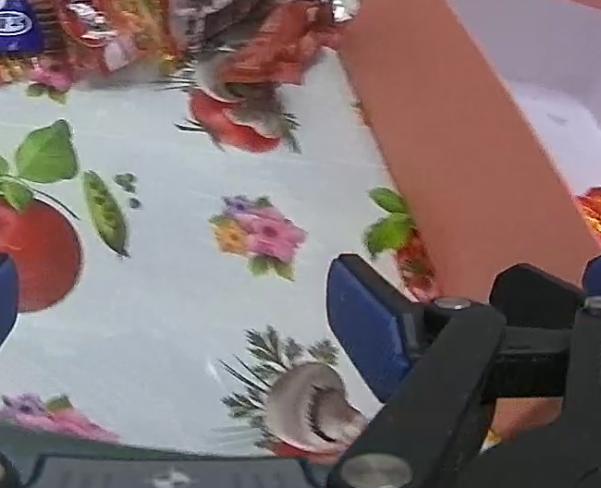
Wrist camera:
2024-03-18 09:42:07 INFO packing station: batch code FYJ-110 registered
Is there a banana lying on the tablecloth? No
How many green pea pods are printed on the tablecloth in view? One
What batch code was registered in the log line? FYJ-110
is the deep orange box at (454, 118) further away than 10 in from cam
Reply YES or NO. YES
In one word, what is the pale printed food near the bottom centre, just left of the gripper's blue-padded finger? Mushroom
